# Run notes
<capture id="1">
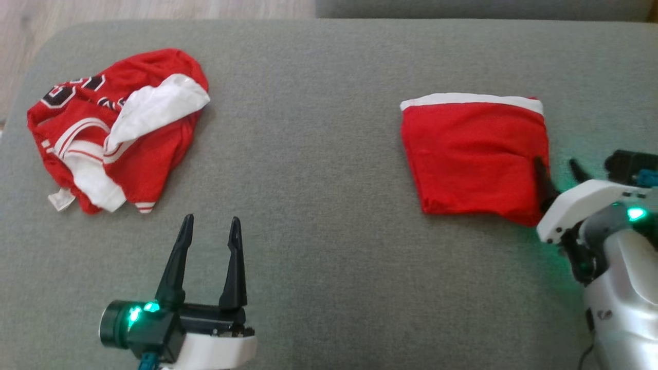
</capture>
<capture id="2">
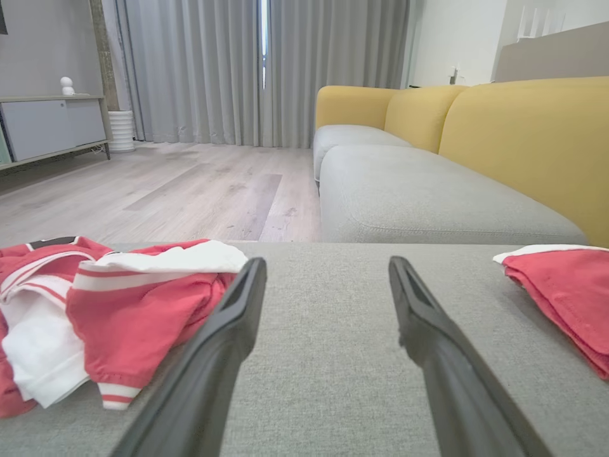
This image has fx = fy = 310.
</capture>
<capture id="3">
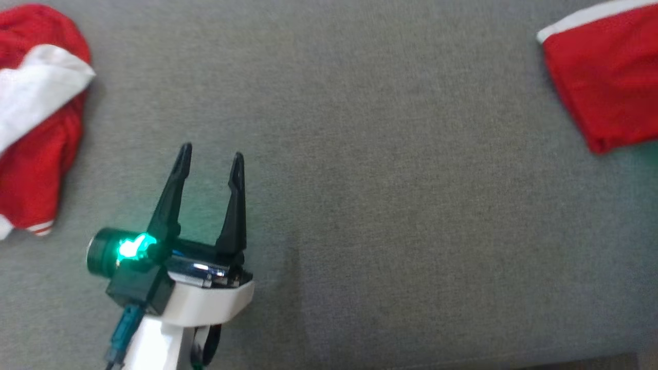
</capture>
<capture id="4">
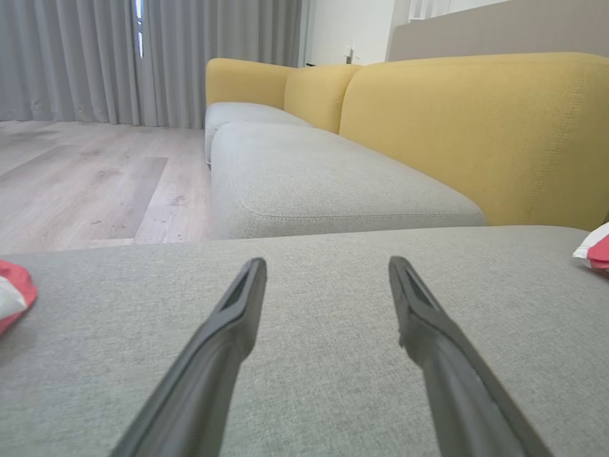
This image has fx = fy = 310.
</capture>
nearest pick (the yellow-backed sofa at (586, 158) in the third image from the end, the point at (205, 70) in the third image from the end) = yellow-backed sofa at (586, 158) in the third image from the end
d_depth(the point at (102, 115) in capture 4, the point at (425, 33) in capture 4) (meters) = 1.69
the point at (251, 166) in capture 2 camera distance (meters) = 2.64
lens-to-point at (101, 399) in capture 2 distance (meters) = 0.20
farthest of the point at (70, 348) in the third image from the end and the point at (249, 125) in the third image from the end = point at (249, 125) in the third image from the end
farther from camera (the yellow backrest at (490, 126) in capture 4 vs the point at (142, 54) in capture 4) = point at (142, 54) in capture 4
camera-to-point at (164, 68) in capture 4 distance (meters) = 3.10
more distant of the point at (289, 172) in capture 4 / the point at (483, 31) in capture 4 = point at (483, 31) in capture 4
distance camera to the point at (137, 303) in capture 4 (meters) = 0.21
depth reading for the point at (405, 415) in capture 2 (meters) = 0.19
